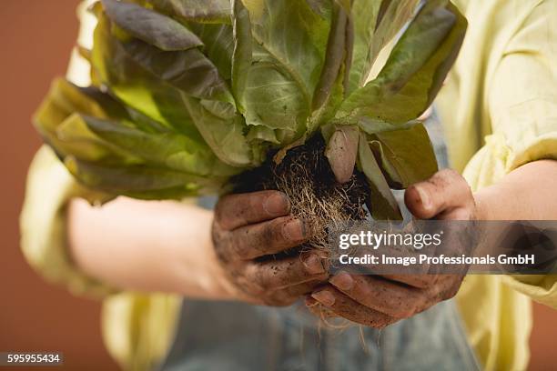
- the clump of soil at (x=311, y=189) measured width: 7 cm.
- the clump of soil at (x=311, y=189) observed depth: 59 cm.
